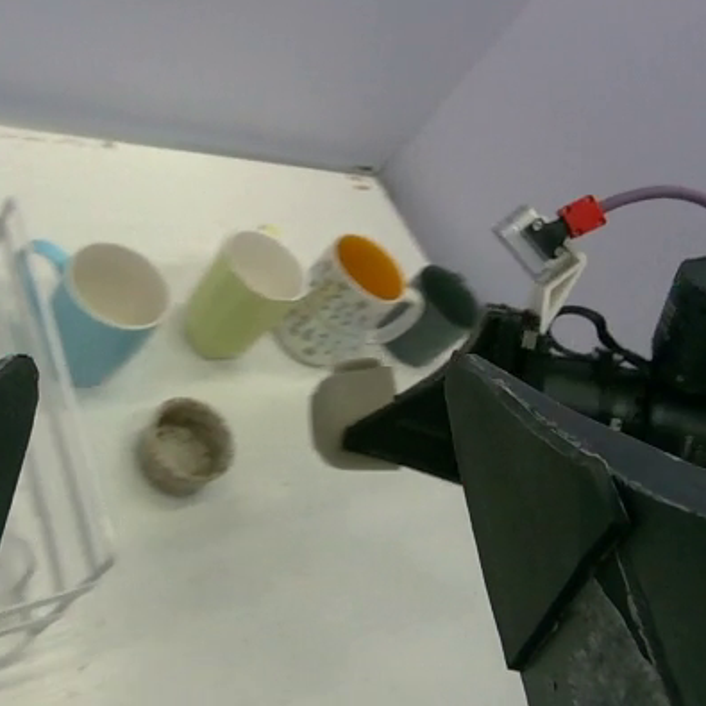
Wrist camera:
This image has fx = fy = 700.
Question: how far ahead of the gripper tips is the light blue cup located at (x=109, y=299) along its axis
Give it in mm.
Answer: 281

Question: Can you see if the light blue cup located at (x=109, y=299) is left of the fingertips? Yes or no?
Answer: Yes

